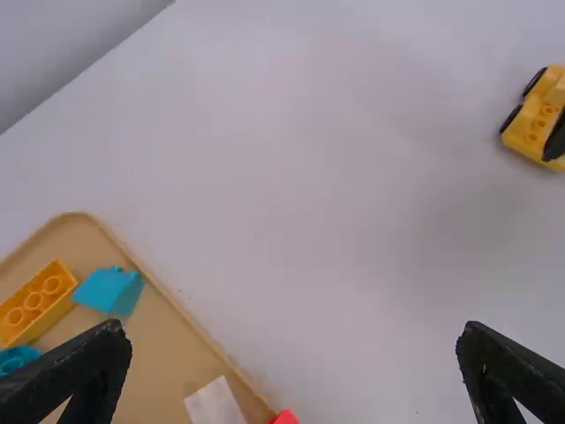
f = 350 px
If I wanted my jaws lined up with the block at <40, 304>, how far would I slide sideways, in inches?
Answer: 7.4 inches left
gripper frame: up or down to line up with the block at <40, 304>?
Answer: Down
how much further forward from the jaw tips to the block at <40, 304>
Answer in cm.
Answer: About 13.2 centimetres
